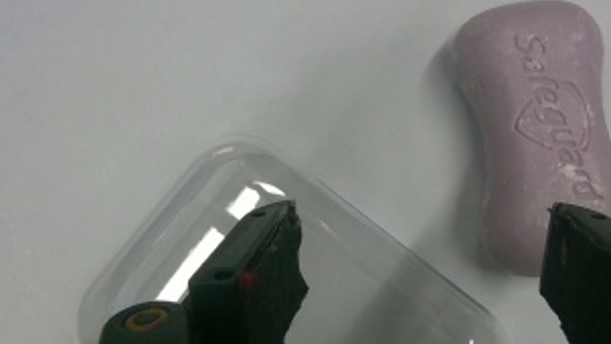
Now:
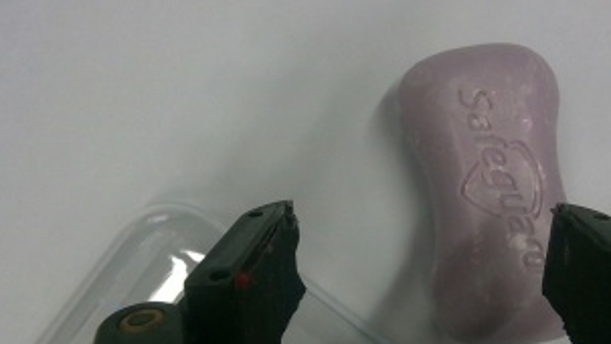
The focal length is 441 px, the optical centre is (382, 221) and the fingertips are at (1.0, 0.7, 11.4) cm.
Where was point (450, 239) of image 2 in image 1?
[502, 171]
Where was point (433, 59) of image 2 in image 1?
[491, 12]
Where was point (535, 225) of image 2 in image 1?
[583, 157]
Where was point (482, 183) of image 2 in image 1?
[535, 119]
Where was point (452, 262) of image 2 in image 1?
[504, 191]
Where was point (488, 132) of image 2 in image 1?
[541, 73]
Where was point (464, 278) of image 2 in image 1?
[516, 203]
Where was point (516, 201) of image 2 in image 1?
[567, 135]
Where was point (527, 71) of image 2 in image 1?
[577, 21]
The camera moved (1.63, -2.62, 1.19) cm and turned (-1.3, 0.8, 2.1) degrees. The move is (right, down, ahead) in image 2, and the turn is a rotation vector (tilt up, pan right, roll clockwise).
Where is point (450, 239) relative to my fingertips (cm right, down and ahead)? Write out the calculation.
Same point in image 1: (502, 171)
Lens distortion: small
Corrected for the turn = (502, 171) rotated by (1.3, -0.8, -2.1) degrees = (494, 157)
Parallax in y = 157 - 239 = -82 px
Pixels from centre = 157 - 221 = -64 px
Depth = (focal length × move down - pixels from centre × move ahead) / parallax = (441 × (-2.62) - (-64) × 1.19) / (-82) = (-1155.42 - (-76.16)) / (-82) = -1079.26 / (-82) = 13.2 cm
Right of the camera = (x - centre x) × depth / focal length = (450 - 382) × 13.2 / 441 = 2.0 cm
Down from the camera = (y - centre y) × depth / focal length = (239 - 221) × 13.2 / 441 = 0.5 cm
From the fingertips = (right, down, depth) - fingertips = (2.0, 0.5, 13.2) - (1.0, 0.7, 11.4) = (1.0, -0.2, 1.8) cm
If I closed now, would that point be between the fingertips? no
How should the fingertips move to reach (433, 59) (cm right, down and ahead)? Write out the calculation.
Same point in image 1: (491, 12)
Lens distortion: small
Corrected for the turn = (491, 12) rotated by (1.3, -0.8, -2.1) degrees = (478, -3)
Parallax in y = -3 - 59 = -62 px
Pixels from centre = -3 - 221 = -224 px
Depth = (focal length × move down - pixels from centre × move ahead) / parallax = (441 × (-2.62) - (-224) × 1.19) / (-62) = (-1155.42 - (-266.56)) / (-62) = -888.86 / (-62) = 14.3 cm
Right of the camera = (x - centre x) × depth / focal length = (433 - 382) × 14.3 / 441 = 1.7 cm
Down from the camera = (y - centre y) × depth / focal length = (59 - 221) × 14.3 / 441 = -5.3 cm
From the fingertips = (right, down, depth) - fingertips = (1.7, -5.3, 14.3) - (1.0, 0.7, 11.4) = (0.7, -6.0, 2.9) cm
If I closed now, would that point be between the fingertips? no
